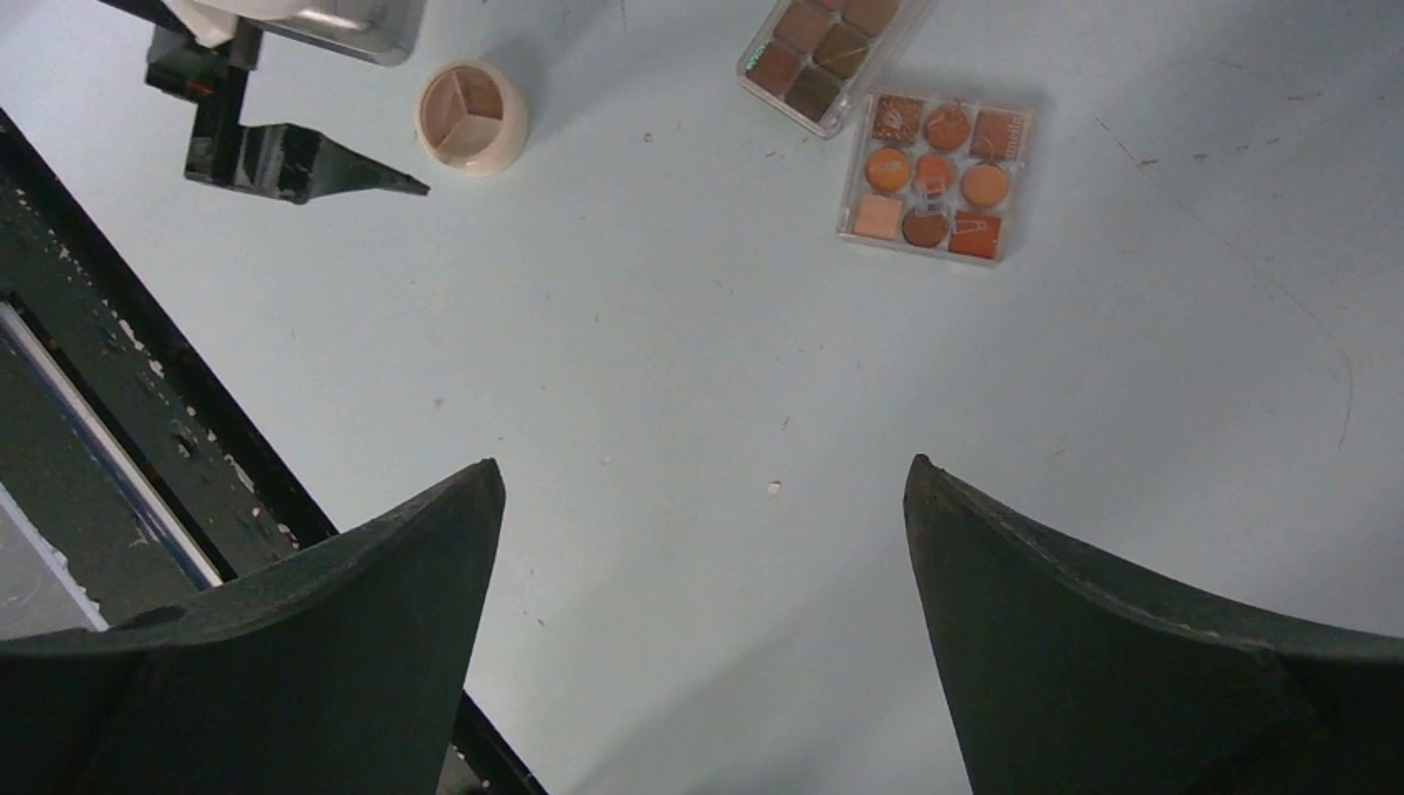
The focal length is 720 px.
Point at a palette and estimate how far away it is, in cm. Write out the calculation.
Location: (942, 144)
Edges: (853, 161), (1016, 189)
Span in pixels = √((1016 − 853)² + (189 − 161)²) = 165 px
Real span ≈ 6.9 cm
Depth = focal length × real span / span in pixels = 720 × 6.9 / 165 = 30.1 cm
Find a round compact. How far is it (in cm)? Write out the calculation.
Location: (471, 120)
Edges: (422, 91), (524, 143)
Span in pixels = √((524 − 422)² + (143 − 91)²) = 114 px
Real span ≈ 5.1 cm
Depth = focal length × real span / span in pixels = 720 × 5.1 / 114 = 32.2 cm
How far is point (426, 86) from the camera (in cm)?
32.3
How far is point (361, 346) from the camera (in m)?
0.355
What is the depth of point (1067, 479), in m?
0.305
